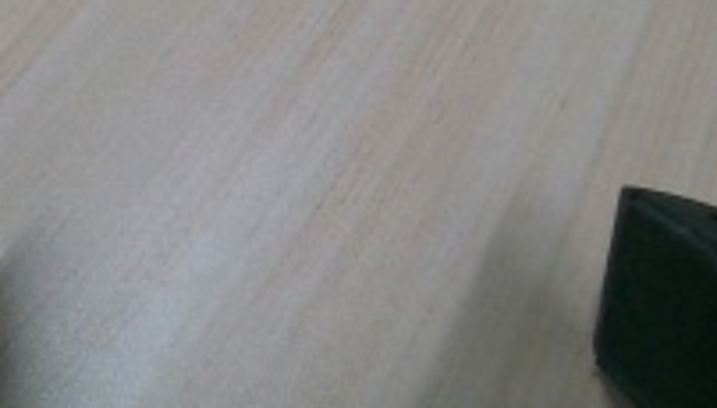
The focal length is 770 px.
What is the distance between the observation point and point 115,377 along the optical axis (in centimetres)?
9.8

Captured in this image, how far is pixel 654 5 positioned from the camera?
144mm

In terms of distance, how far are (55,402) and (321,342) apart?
0.036 meters

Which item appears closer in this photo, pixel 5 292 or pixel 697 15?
pixel 5 292

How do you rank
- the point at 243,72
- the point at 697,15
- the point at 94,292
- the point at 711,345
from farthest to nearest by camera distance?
the point at 697,15 → the point at 243,72 → the point at 94,292 → the point at 711,345

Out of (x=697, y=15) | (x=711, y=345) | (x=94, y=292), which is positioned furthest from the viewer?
(x=697, y=15)

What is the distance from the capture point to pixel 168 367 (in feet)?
0.330

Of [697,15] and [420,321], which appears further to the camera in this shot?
[697,15]

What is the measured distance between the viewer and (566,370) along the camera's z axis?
111 millimetres

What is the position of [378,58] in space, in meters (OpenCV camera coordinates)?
(0.003, -0.024, 0.129)

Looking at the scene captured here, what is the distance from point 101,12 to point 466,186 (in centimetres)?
6.6

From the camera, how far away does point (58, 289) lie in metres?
0.102

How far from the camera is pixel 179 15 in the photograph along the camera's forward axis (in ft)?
0.414

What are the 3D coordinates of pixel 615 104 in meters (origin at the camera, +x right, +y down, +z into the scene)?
(0.040, -0.016, 0.133)

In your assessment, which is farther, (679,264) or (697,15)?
(697,15)

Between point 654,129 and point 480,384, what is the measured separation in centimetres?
5.3

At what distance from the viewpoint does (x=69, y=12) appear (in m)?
0.123

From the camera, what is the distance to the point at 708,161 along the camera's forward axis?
13.1 cm

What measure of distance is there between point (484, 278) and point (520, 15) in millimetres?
50

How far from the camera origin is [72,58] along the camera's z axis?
11.9 centimetres

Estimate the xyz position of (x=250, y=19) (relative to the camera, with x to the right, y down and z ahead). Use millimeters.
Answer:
(-19, -31, 128)
